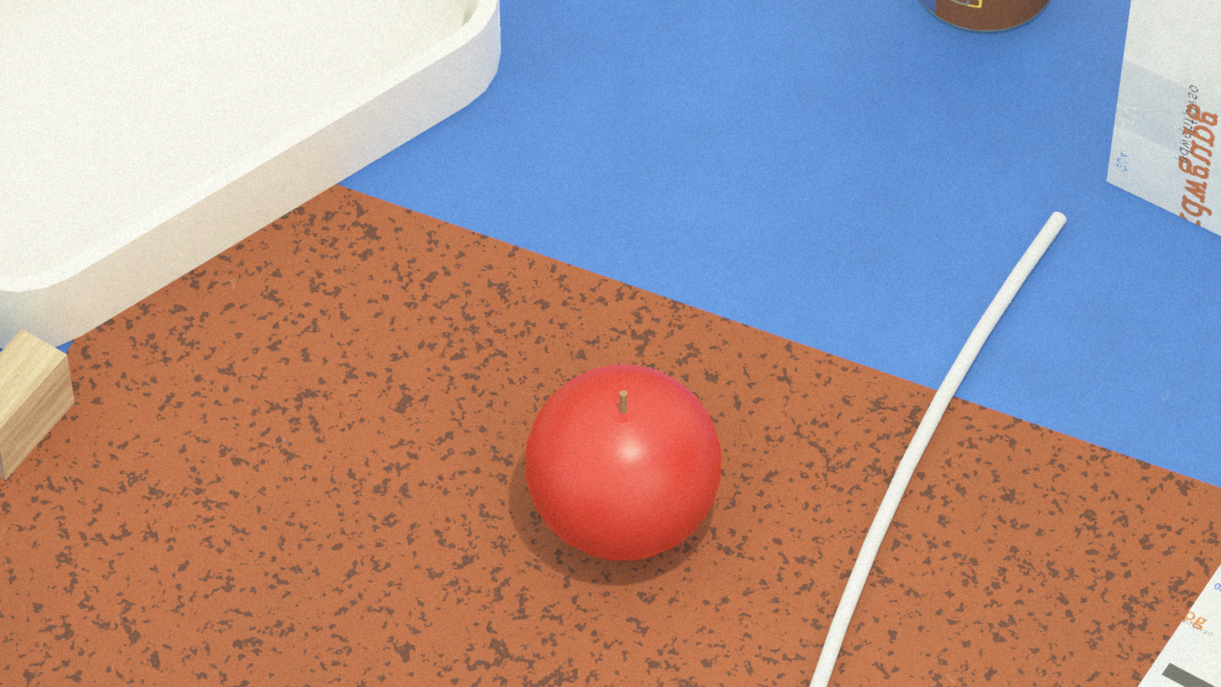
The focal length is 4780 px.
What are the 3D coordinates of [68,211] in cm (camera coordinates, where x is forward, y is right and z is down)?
(169.7, -19.2, -4.7)

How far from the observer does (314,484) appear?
1.632 metres

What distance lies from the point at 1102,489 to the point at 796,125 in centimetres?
18.8

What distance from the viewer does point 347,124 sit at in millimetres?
1686

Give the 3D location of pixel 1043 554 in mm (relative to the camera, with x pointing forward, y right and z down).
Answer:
(1615, 146, 71)

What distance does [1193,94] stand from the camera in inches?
64.74

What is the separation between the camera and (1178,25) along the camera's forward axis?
162.2 cm

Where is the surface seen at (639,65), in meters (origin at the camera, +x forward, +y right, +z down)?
(1.740, 0.011, -0.101)

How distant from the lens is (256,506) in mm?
1627

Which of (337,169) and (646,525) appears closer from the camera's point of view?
(646,525)

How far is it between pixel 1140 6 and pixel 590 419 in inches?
9.38

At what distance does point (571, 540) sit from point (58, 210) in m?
0.240

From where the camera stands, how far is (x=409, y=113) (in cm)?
170.7

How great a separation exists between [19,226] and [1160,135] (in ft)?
1.322

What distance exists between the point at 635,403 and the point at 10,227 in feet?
0.840

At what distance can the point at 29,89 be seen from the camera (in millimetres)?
1729

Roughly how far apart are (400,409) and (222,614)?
10.1 cm

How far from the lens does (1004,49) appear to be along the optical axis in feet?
5.724

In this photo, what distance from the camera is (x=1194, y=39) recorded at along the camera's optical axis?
162.2cm
